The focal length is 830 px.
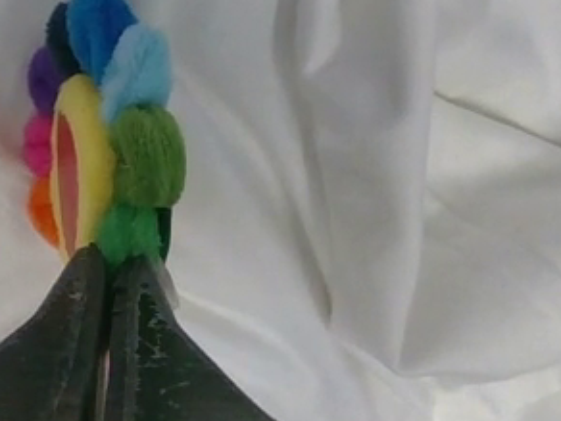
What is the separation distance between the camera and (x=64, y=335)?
3.88 inches

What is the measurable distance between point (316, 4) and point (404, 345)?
3.02 inches

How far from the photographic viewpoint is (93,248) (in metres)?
0.14

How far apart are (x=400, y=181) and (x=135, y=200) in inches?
2.37

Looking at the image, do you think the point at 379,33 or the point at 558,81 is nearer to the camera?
the point at 379,33

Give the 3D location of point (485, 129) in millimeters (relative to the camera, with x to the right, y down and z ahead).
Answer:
(49, -20, 212)

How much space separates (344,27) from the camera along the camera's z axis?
0.547ft

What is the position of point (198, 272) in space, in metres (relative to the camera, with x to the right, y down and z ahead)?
(-0.021, 0.016, 0.211)

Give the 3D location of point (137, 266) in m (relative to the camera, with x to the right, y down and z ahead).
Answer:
(-0.023, 0.009, 0.129)

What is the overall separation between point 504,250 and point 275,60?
0.224 feet

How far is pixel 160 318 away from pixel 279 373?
0.13 meters

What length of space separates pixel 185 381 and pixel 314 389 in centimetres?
14.4

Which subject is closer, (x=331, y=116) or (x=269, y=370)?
(x=331, y=116)

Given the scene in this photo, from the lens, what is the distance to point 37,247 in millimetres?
194

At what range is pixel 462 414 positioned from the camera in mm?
253

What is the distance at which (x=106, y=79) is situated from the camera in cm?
13.6

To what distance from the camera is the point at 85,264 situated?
129 mm

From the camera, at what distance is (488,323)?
0.20 m

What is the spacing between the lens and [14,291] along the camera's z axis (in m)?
0.20

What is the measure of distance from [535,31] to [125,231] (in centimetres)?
11.8
